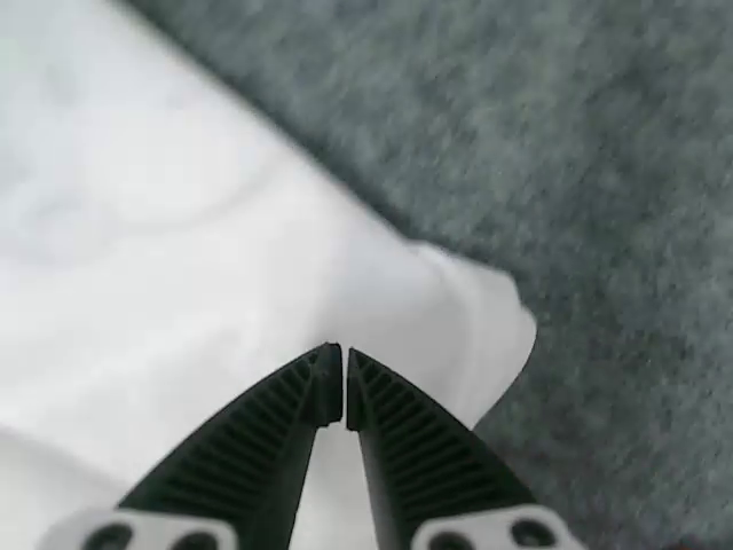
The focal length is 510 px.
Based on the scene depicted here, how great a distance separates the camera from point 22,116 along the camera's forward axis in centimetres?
12.8

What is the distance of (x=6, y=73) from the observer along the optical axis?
0.410ft

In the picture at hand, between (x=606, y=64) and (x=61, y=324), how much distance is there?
0.170m

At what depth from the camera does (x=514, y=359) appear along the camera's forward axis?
0.165 metres

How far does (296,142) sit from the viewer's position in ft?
0.463

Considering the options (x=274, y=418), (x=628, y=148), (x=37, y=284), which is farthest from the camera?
(x=628, y=148)

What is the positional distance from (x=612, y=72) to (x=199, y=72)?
0.116 meters

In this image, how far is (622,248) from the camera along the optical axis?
6.53 inches

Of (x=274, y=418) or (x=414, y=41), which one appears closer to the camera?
(x=274, y=418)

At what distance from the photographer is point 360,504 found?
0.504ft

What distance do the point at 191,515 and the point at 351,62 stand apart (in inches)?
4.45

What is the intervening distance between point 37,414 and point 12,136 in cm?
7.6

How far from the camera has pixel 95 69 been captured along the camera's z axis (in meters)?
0.128

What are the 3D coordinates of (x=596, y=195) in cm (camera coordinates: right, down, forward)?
(6.7, -2.5, 16.0)

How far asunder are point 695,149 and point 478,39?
0.257ft

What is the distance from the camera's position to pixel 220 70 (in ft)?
0.438

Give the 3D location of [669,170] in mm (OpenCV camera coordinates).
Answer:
(91, -33, 162)

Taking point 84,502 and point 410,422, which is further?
point 84,502

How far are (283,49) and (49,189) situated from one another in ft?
0.230

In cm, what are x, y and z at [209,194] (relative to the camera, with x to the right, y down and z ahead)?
(-4.6, -2.2, 14.0)

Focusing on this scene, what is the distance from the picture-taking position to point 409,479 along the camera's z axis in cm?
8.8

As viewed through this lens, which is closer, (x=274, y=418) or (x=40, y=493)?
(x=274, y=418)

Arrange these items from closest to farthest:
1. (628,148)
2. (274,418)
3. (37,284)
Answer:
(274,418) < (37,284) < (628,148)
